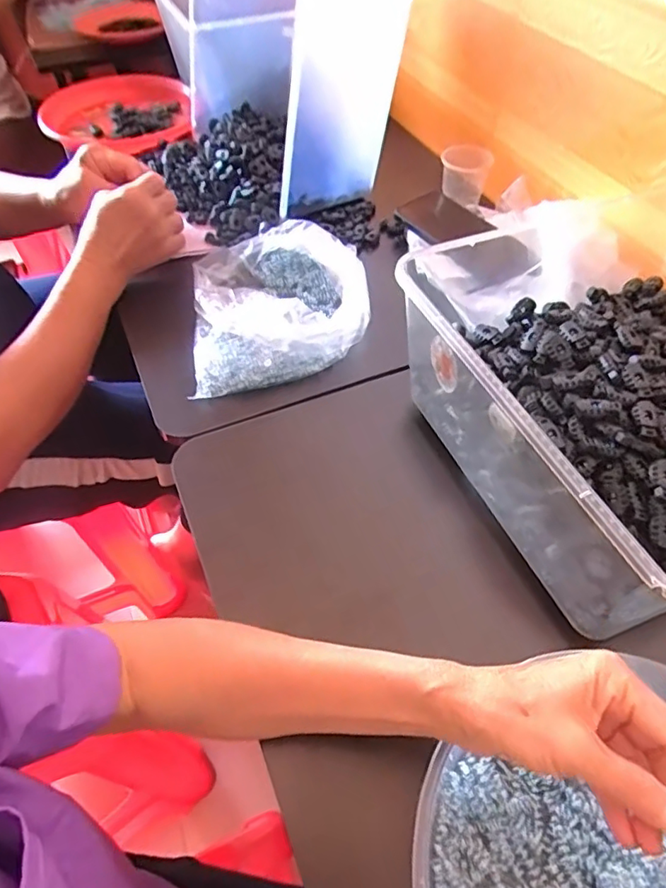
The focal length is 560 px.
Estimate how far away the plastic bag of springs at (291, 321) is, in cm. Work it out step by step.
Endpoints: (194, 307), (370, 307)
True span ≈ 18.3 cm
Span in pixels = 370 - 194 = 176 px
Depth = focal length · true span / span in pixels = 560 · 18.3 / 176 = 58.2 cm
